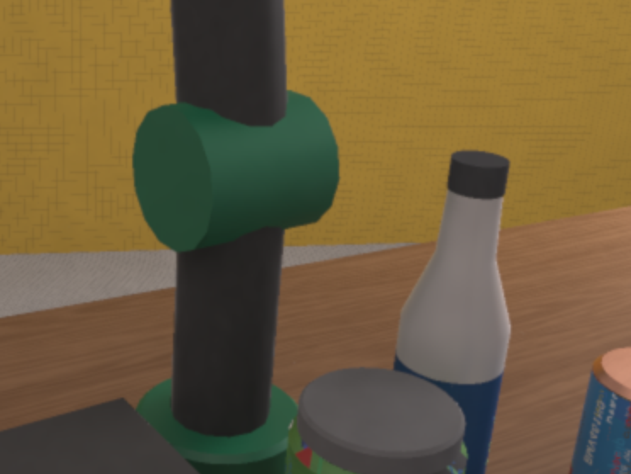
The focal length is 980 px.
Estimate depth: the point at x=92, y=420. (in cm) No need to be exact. Looks like 55 centimetres.
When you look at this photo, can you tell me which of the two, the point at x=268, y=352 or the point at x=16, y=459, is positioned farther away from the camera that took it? The point at x=268, y=352 sits farther back.
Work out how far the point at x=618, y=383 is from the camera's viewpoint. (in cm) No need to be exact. Depth: 54 centimetres.
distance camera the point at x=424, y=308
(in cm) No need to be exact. It's about 53 centimetres away.
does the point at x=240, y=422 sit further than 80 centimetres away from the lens no
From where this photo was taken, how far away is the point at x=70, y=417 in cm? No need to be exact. That's 55 centimetres.
